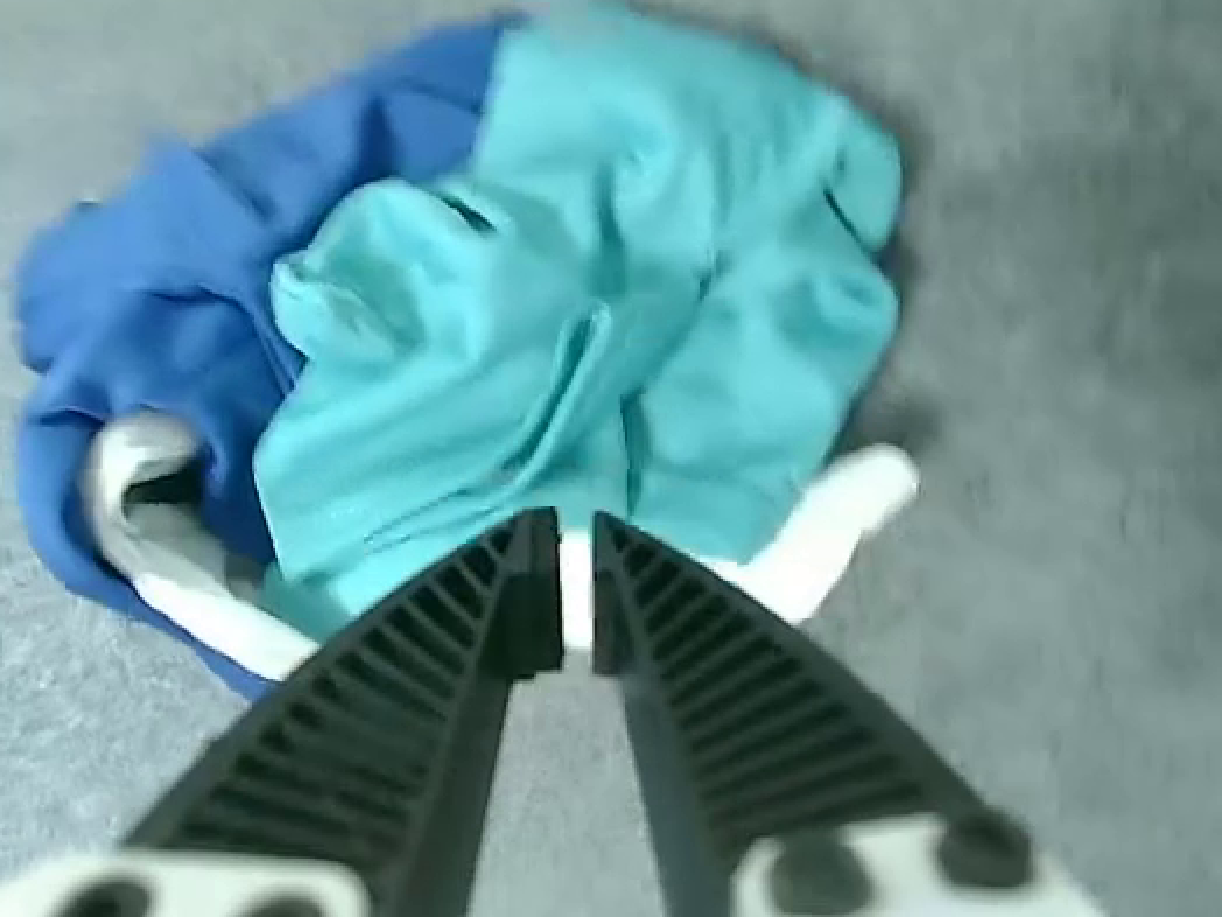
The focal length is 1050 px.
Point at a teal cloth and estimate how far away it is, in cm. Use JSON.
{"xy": [628, 320], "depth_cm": 26.1}
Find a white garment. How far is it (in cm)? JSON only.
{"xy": [176, 565], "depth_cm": 25.2}
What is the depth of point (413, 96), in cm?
32.3
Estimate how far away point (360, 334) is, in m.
0.261
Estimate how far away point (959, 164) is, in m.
0.303
